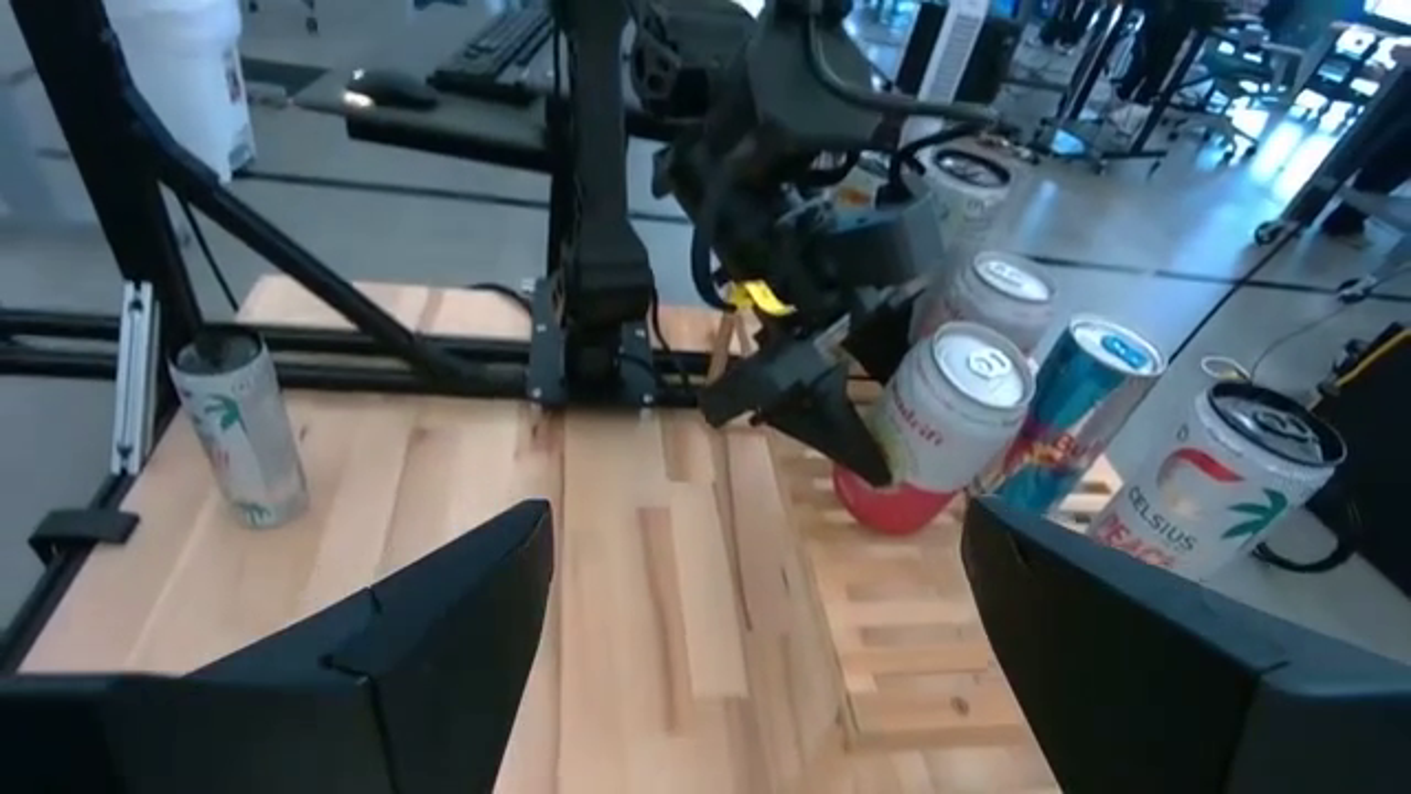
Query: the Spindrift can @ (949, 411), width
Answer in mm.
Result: 61 millimetres
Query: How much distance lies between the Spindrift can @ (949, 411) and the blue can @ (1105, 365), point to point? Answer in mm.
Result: 93 millimetres
